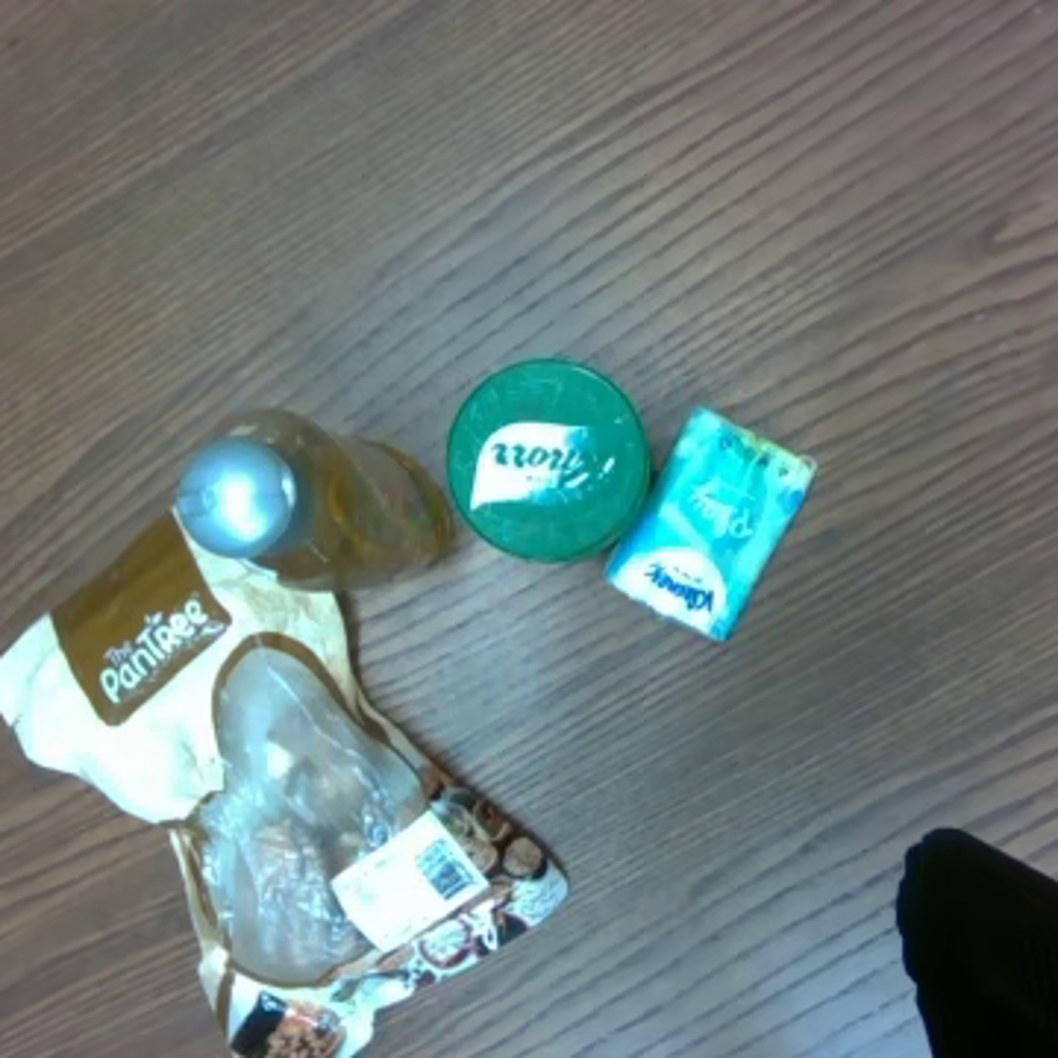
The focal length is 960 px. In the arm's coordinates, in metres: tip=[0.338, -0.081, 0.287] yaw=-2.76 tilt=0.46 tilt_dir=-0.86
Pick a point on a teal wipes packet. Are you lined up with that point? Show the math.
Teal wipes packet: at (695, 553)
Going straight down, the gripper lands at: (565, 615)
Offset right in the picture ≈ 0.049 m
Offset up in the picture ≈ 0.026 m
Picture right, in the arm's axes = (cos(yaw), sin(yaw)) = (cos(-2.76), sin(-2.76)) = (-0.928, -0.372)
Picture up, in the arm's axes = (-sin(yaw), cos(yaw)) = (0.372, -0.928)
Move = offset right · picture right + offset up · picture up = 0.049 · (-0.928, -0.372) + 0.026 · (0.372, -0.928) = (-0.036, -0.042) m
New position = tip + move = (0.338, -0.081) + (-0.036, -0.042) = (0.302, -0.123) m
Distance to move = √((-0.036)² + (-0.042)²) = 0.055 m
Lined up (within 0.02 m)? 0.055 ≥ 0.02, so no
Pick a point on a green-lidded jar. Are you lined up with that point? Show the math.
Green-lidded jar: at (551, 456)
Going straight down, the gripper lands at: (565, 615)
Offset right in the picture ≈ -0.001 m
Offset up in the picture ≈ 0.057 m
Picture right, in the arm's axes = (cos(yaw), sin(yaw)) = (cos(-2.76), sin(-2.76)) = (-0.928, -0.372)
Picture up, in the arm's axes = (-sin(yaw), cos(yaw)) = (0.372, -0.928)
Move = offset right · picture right + offset up · picture up = -0.001 · (-0.928, -0.372) + 0.057 · (0.372, -0.928) = (0.022, -0.053) m
New position = tip + move = (0.338, -0.081) + (0.022, -0.053) = (0.360, -0.134) m
Distance to move = √(0.022² + (-0.053)²) = 0.057 m
Lined up (within 0.02 m)? 0.057 ≥ 0.02, so no
